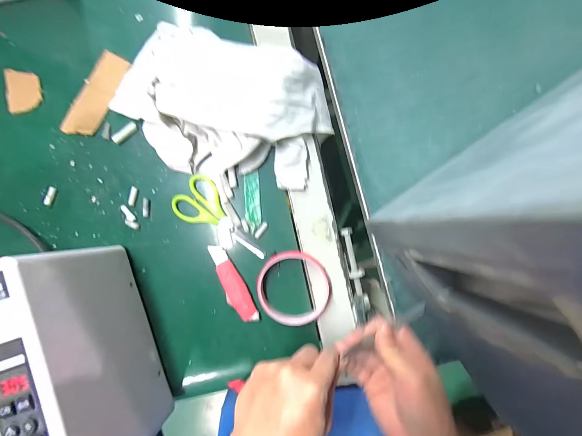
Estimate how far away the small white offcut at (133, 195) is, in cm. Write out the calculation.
Opposite edges: (135, 186), (130, 206)
Actual size parallel to the image plane ≈ 2.5 cm
Apparent size = √((135 − 130)² + (206 − 186)²) = 21 px
Focal length ≈ 290 px
Distance from the camera = focal length × actual size ÷ apparent size = 290 × 2.5 ÷ 21 = 34.5 cm
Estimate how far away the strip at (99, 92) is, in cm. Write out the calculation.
Opposite edges: (116, 54), (72, 134)
Actual size parallel to the image plane ≈ 11.6 cm
Apparent size = √((116 − 72)² + (134 − 54)²) = 91 px
Distance from the camera = focal length × actual size ÷ apparent size = 290 × 11.6 ÷ 91 = 37.0 cm
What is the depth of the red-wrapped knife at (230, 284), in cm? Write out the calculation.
Opposite edges: (215, 245), (249, 322)
Actual size parallel to the image plane ≈ 10.3 cm
Apparent size = √((249 − 215)² + (322 − 245)²) = 84 px
Distance from the camera = focal length × actual size ÷ apparent size = 290 × 10.3 ÷ 84 = 35.6 cm
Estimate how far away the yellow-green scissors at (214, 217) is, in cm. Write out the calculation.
Opposite edges: (199, 174), (262, 259)
Actual size parallel to the image plane ≈ 13.3 cm
Apparent size = √((262 − 199)² + (259 − 174)²) = 106 px
Distance from the camera = focal length × actual size ÷ apparent size = 290 × 13.3 ÷ 106 = 36.4 cm
